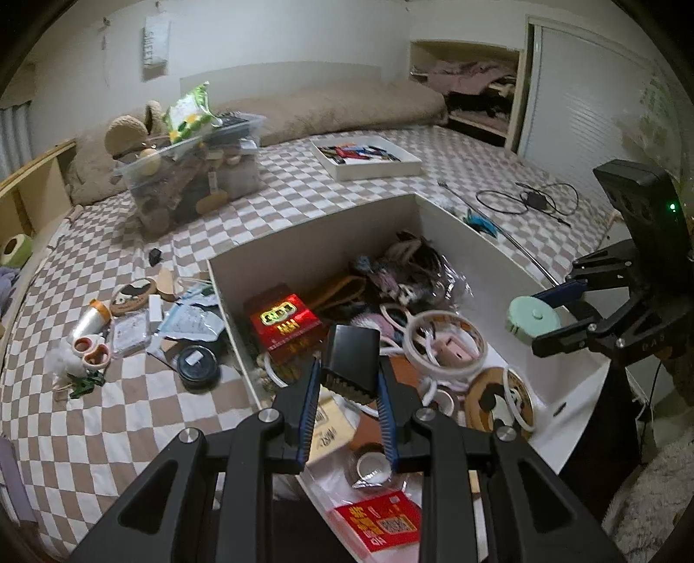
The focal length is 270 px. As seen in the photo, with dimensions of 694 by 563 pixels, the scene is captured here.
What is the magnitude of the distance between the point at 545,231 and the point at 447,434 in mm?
664

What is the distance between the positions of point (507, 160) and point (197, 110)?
1200 millimetres

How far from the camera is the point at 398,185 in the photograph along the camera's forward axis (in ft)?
2.165

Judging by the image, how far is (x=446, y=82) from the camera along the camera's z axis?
3.609 ft

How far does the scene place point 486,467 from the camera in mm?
63

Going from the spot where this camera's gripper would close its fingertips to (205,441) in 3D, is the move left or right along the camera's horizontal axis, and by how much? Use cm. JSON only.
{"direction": "left", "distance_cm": 4.4}

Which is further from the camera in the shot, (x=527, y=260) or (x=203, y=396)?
(x=527, y=260)

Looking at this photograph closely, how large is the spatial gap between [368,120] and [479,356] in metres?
1.210

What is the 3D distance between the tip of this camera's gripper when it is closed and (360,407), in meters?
0.106

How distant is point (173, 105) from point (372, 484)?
0.764 m

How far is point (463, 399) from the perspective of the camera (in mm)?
231

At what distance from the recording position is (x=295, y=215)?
1.738ft

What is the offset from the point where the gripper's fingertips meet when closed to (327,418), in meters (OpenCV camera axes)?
(-0.015, 0.074, 0.089)

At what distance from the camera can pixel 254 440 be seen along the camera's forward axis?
0.221ft

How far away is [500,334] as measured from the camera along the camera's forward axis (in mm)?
280

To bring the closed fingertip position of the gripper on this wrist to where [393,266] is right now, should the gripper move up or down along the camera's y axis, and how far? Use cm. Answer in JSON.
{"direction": "up", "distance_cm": 6.8}

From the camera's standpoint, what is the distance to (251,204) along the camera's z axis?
1.896 ft

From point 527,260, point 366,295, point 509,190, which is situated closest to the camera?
point 366,295

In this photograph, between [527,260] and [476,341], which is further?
[527,260]

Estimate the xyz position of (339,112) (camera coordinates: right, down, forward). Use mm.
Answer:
(-20, -828, 990)

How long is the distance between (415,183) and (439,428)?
718 mm

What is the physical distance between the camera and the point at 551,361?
21.9cm

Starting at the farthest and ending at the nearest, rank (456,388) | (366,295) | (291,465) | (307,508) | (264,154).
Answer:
1. (264,154)
2. (366,295)
3. (456,388)
4. (307,508)
5. (291,465)

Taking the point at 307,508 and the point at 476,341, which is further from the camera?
the point at 476,341

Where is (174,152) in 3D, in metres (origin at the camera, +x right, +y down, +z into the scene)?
(-0.356, -0.303, 0.414)

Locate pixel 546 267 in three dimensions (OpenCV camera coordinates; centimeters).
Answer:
(39.0, -5.6, 40.2)

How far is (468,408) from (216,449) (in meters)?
0.223
